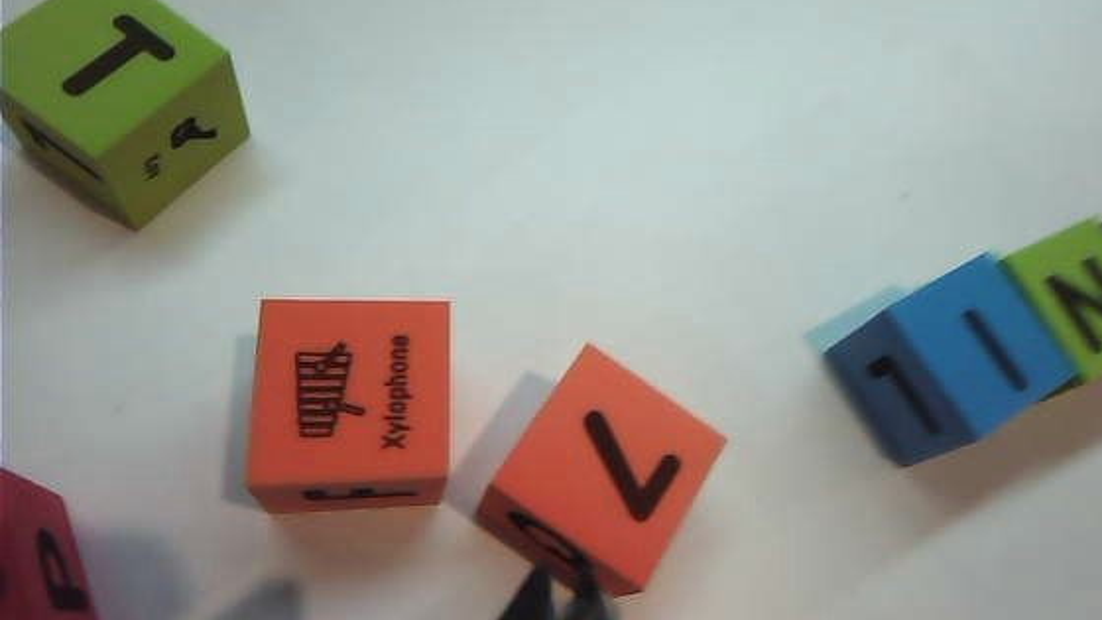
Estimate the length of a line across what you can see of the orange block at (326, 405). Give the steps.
True span: about 5.0 cm
Edge pixels: (255, 404), (448, 407)
Span in pixels = sqrt((448 - 255)^2 + (407 - 404)^2) = 193 px
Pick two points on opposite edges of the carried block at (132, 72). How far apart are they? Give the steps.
True span: about 6.3 cm
Edge pixels: (59, 172), (176, 14)
Span in pixels = sqrt((176 - 59)^2 + (172 - 14)^2) = 197 px
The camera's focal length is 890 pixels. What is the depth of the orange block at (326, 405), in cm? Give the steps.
Depth = focal length * true span / span in pixels = 890 * 5.0 / 193 = 23.1 cm
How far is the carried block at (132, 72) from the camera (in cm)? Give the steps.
Depth = focal length * true span / span in pixels = 890 * 6.3 / 197 = 28.5 cm
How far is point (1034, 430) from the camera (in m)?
0.35
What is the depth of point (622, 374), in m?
0.26
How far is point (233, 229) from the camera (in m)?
0.30
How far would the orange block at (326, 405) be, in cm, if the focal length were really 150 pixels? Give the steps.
Depth = focal length * true span / span in pixels = 150 * 5.0 / 193 = 3.9 cm
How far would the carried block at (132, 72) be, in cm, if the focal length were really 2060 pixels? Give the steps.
Depth = focal length * true span / span in pixels = 2060 * 6.3 / 197 = 65.9 cm
